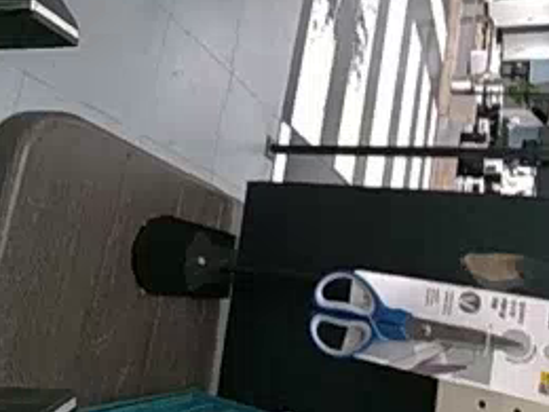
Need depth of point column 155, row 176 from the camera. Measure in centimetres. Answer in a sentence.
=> In this image, the depth of point column 155, row 176 is roughly 45.0 centimetres.
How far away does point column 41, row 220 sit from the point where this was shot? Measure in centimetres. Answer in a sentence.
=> The camera sees point column 41, row 220 at a depth of 34.7 centimetres.
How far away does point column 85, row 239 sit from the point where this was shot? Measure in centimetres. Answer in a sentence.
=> The camera is separated from point column 85, row 239 by 38.3 centimetres.
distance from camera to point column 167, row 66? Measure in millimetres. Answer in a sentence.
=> From the lens, point column 167, row 66 is about 1580 millimetres away.
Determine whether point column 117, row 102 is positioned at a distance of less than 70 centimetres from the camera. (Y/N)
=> N
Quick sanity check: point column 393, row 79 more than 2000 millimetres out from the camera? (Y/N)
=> Y
